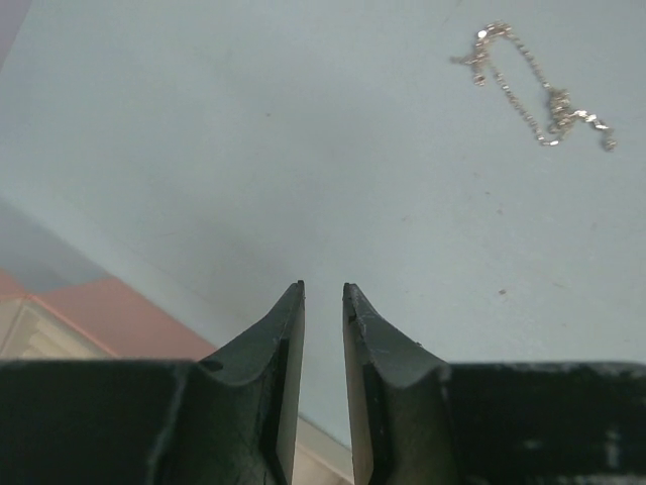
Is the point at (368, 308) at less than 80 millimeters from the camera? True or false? false
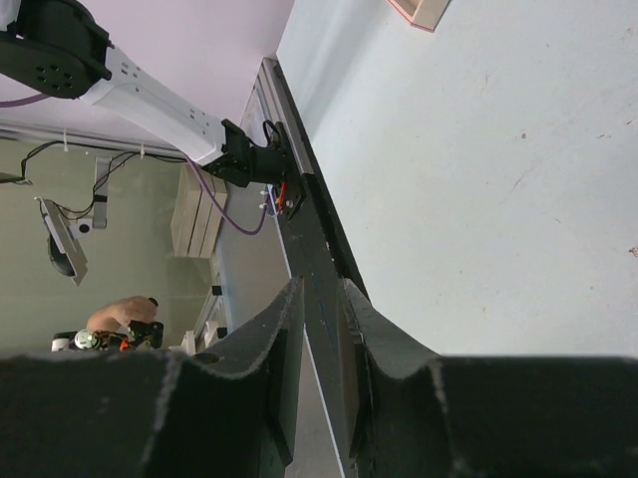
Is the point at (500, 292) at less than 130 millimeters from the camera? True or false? false
